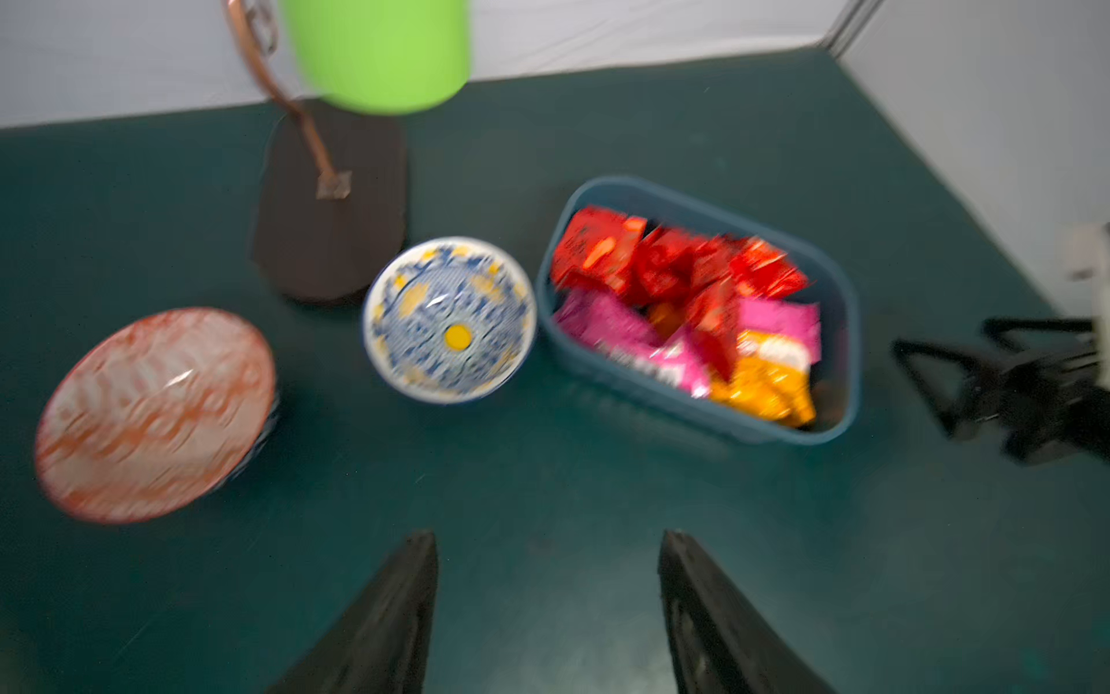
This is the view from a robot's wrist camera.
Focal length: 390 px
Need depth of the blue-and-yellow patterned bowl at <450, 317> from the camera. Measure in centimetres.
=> 31.3 cm
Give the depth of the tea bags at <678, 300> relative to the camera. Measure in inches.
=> 12.8 in
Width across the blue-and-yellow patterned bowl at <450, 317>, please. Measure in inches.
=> 4.8 in
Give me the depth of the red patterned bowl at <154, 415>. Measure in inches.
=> 10.1 in
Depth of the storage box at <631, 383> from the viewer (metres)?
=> 0.285 m
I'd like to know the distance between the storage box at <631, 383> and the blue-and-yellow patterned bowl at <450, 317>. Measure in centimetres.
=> 15.0 cm
